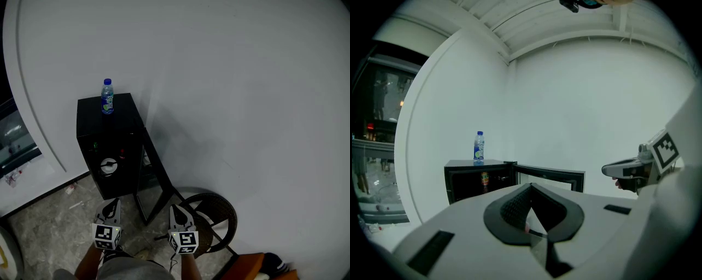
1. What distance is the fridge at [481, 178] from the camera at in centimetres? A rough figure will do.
51 centimeters
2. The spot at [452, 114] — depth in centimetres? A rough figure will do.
53 centimeters
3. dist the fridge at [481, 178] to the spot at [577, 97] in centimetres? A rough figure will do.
106 centimeters
